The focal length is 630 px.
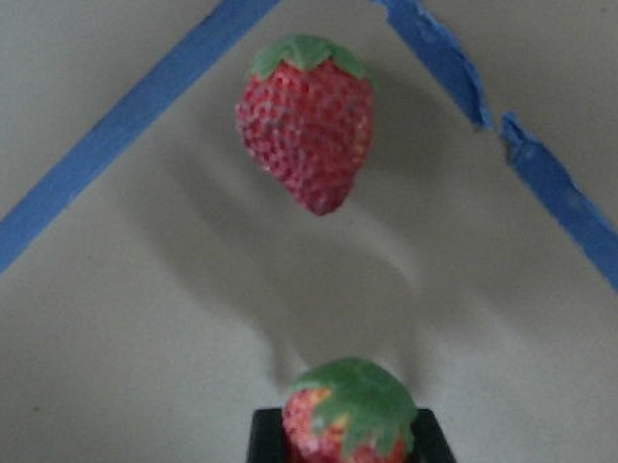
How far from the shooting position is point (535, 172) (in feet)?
0.515

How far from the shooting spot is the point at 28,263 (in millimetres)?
171

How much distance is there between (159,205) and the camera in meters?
0.165

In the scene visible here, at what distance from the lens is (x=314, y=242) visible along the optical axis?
0.164m

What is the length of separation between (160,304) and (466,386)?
85 mm

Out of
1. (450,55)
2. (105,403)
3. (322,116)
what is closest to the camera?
(322,116)

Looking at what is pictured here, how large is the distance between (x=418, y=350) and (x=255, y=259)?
0.163ft

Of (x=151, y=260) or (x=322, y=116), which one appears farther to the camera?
(x=151, y=260)

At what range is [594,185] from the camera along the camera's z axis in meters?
0.157

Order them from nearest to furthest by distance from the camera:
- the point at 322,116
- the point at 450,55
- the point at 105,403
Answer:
the point at 322,116 → the point at 450,55 → the point at 105,403

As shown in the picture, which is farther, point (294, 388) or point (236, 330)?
point (236, 330)

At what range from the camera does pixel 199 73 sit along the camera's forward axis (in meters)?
0.158

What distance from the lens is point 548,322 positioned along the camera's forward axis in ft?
0.538

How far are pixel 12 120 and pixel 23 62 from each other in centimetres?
1.5

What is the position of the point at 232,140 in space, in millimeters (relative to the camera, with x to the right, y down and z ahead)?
(-20, -23, 160)

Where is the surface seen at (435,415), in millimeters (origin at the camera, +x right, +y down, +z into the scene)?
(34, 50, 171)

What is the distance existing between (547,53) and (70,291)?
0.138m

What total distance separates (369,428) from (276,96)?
0.072m

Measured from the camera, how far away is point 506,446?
0.172m

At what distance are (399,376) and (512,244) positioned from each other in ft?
0.151

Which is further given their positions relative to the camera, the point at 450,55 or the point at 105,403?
the point at 105,403

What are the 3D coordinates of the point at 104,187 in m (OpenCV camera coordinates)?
(-0.054, -0.012, 0.165)

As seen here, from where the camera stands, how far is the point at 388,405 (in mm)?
135
